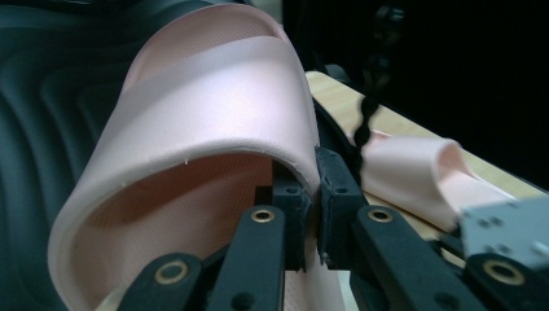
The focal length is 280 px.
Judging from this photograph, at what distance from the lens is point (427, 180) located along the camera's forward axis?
0.311 metres

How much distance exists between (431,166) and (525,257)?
0.149 m

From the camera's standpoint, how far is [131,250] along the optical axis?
0.122 metres

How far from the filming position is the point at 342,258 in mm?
79

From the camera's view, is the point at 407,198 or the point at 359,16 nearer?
the point at 407,198

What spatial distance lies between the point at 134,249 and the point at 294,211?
0.283 ft

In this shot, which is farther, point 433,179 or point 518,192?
point 518,192

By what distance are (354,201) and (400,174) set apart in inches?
11.06

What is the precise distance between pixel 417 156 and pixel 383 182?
49mm

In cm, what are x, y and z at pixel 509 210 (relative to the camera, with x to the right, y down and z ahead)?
(16.2, 3.8, 19.2)

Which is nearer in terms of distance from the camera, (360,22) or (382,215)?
(382,215)

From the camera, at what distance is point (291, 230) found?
0.078 m

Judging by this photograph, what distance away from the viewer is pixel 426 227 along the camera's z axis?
1.075ft

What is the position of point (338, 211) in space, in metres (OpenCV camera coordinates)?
(0.017, 0.015, 0.077)

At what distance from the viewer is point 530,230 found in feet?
0.574

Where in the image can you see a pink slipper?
(214,110)

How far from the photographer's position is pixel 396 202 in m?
0.343

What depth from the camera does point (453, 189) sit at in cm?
33.3
